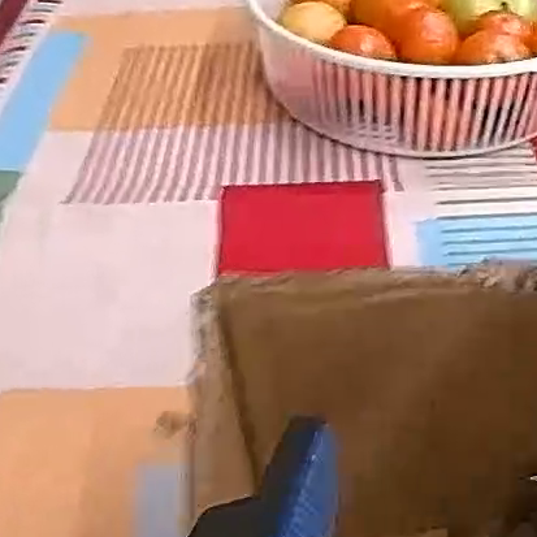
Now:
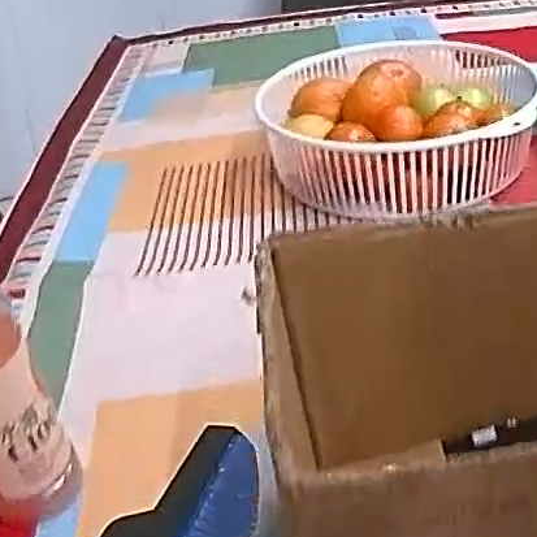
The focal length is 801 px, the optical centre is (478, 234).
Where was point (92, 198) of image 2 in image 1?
[36, 80]
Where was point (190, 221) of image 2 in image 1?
[148, 125]
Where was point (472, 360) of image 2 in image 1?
[506, 452]
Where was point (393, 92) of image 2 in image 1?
out of view
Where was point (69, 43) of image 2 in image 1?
out of view
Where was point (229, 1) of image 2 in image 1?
out of view
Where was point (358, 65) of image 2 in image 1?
out of view
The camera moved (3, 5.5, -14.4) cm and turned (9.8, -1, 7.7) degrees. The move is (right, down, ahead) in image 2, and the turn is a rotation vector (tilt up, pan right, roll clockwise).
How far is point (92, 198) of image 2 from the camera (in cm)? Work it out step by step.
In image 1: (36, 80)
Lens distortion: too large to triangulate
Estimated depth ≈ 69.6 cm
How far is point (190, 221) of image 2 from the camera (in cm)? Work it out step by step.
In image 1: (148, 125)
Lens distortion: too large to triangulate
Estimated depth ≈ 65.8 cm
